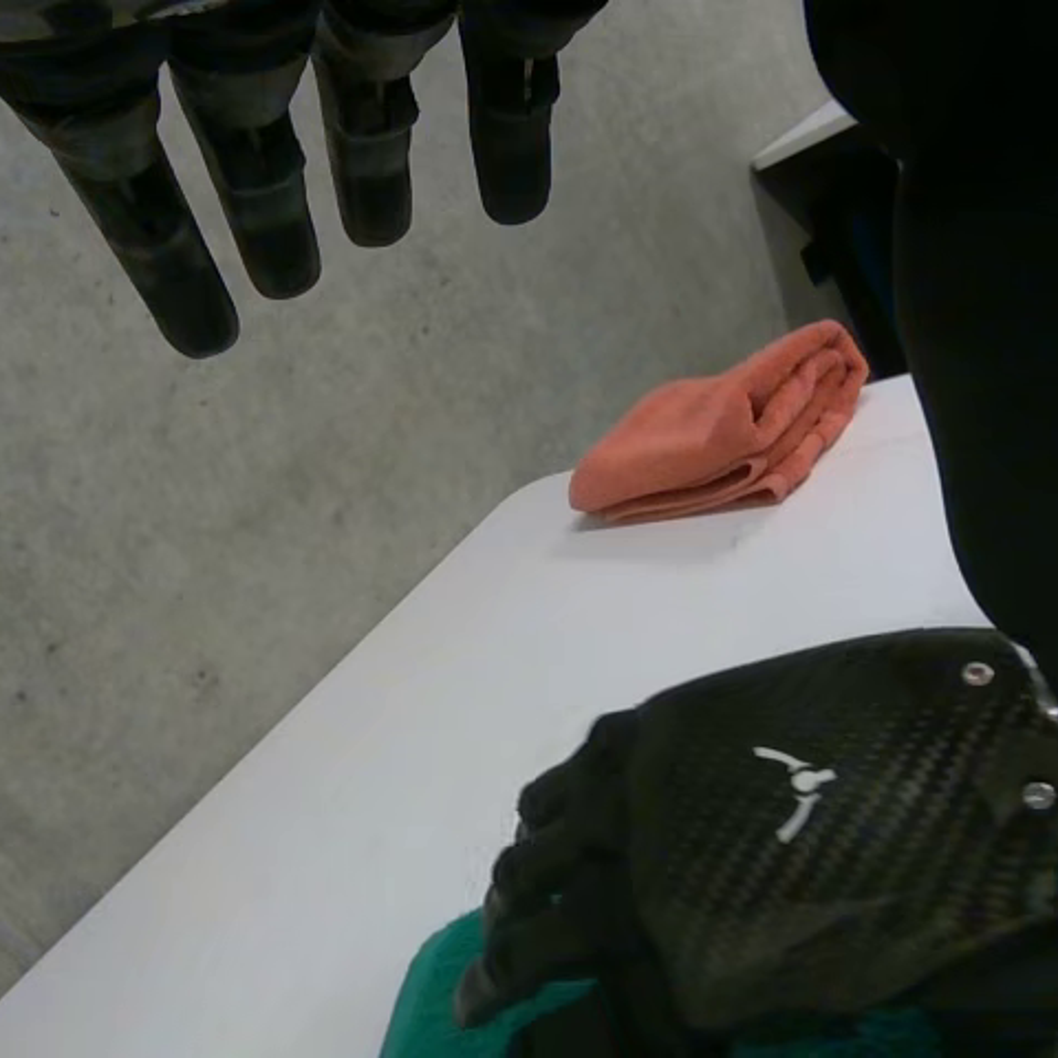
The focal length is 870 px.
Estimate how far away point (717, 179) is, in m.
1.548
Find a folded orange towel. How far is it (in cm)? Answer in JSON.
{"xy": [724, 430], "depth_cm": 62.3}
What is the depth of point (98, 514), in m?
0.675
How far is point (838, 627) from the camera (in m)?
0.467
